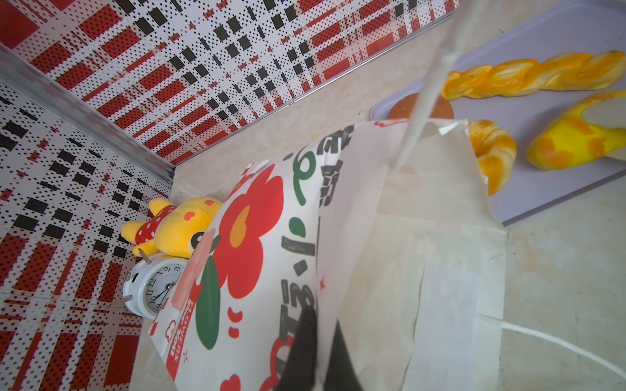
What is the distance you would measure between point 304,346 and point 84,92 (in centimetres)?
64.4

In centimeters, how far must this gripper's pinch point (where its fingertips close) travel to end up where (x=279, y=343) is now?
2.3

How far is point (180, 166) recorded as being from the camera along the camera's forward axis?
0.575 m

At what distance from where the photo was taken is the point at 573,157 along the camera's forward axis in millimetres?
219

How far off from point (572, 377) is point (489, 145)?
8.21 inches

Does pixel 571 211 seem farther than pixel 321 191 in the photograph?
Yes

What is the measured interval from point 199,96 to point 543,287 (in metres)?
0.651

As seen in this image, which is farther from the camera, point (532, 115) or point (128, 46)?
point (128, 46)

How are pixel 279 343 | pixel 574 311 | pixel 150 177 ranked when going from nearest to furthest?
pixel 279 343 → pixel 574 311 → pixel 150 177

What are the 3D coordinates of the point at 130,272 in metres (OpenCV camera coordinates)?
(-0.258, 0.102, 0.302)

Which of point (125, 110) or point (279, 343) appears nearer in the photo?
point (279, 343)

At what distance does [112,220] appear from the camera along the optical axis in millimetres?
452

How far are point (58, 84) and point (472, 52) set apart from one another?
770 millimetres

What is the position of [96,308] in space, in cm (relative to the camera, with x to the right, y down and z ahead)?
(-37.9, 18.4, 37.5)

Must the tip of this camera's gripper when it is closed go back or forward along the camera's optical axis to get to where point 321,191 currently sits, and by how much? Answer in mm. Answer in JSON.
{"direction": "forward", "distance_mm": 21}

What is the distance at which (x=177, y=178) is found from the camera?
1.811ft

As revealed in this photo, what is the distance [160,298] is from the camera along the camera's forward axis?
1.036 ft

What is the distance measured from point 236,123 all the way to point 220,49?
168 millimetres

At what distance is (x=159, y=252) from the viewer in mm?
356

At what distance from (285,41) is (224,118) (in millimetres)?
231

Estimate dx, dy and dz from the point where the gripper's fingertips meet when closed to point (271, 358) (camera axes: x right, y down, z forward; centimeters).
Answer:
(-2.1, 2.1, 0.7)

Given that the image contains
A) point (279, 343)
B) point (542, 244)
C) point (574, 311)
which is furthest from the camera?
point (542, 244)

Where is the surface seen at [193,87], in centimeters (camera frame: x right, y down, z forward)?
(-27.9, -22.3, 49.5)

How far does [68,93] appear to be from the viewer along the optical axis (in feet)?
1.420

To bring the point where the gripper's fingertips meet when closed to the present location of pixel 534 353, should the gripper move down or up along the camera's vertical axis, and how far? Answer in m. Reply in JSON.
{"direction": "down", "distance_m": 0.083}

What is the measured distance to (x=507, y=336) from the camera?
20.6 centimetres

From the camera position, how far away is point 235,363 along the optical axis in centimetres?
11.2
